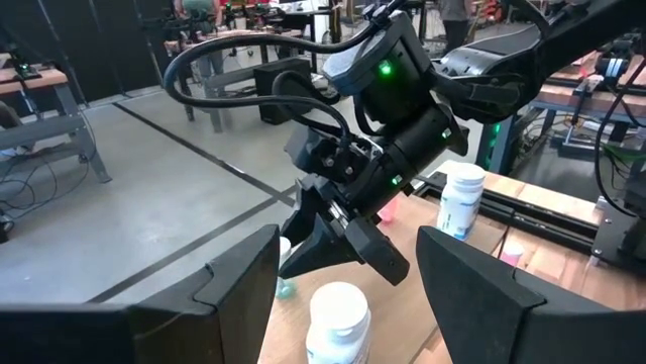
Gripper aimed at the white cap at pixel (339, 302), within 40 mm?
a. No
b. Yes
a
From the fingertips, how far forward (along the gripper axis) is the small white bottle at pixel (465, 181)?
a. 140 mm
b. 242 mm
b
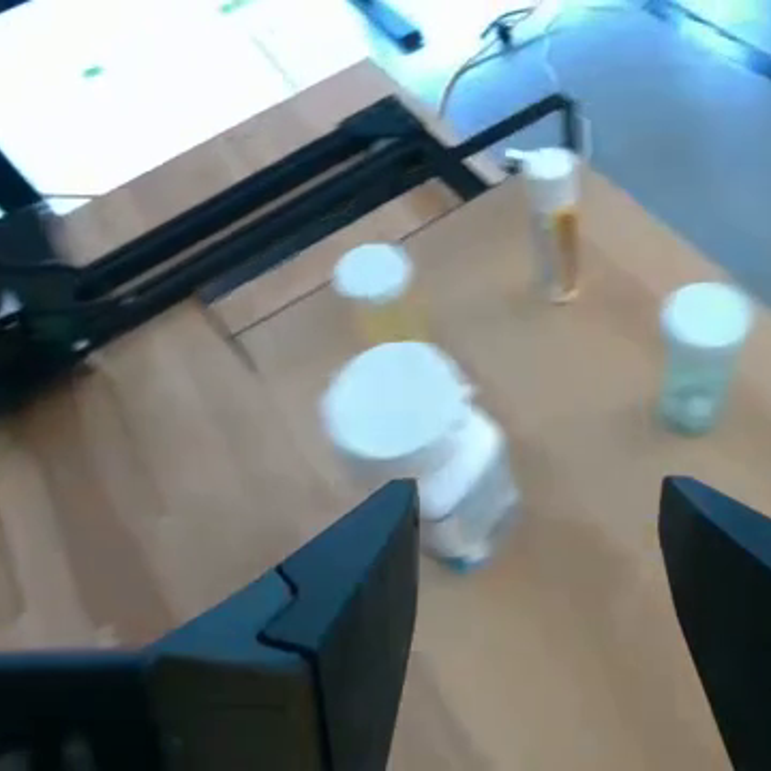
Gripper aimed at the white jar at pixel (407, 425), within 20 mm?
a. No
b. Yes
a
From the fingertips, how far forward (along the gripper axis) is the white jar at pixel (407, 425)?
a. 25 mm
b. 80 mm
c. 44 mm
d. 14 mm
b
